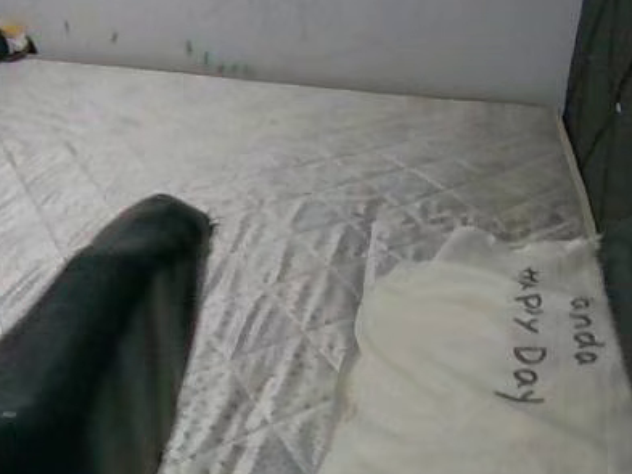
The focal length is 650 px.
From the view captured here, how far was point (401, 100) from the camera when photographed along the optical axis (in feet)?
4.371

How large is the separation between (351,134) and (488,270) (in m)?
0.670

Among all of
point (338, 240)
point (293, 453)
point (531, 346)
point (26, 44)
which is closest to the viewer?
point (531, 346)

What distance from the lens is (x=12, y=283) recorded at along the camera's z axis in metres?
0.810

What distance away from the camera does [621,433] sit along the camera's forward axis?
0.397 m

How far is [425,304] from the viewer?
1.844ft

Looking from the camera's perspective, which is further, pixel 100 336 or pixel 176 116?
pixel 176 116

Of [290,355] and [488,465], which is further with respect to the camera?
[290,355]

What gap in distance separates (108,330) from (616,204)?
863mm

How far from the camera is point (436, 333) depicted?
513 millimetres

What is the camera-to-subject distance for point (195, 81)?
1.426 m

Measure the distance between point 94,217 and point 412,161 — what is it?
51.2cm

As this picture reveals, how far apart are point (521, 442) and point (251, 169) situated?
74.8 cm

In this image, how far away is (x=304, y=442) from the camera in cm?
61.6

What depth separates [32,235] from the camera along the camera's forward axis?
2.951 feet

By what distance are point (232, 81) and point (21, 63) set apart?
502mm

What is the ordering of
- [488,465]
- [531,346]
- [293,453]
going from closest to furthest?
1. [488,465]
2. [531,346]
3. [293,453]

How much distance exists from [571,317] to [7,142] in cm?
101.3

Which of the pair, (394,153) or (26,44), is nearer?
(394,153)

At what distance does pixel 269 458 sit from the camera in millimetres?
601

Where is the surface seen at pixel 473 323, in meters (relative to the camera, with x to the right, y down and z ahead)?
(0.123, 0.067, 0.508)

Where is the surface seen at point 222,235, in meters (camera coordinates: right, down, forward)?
(-0.126, -0.003, 0.904)

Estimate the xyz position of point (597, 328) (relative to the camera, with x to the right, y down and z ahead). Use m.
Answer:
(0.207, 0.067, 0.473)
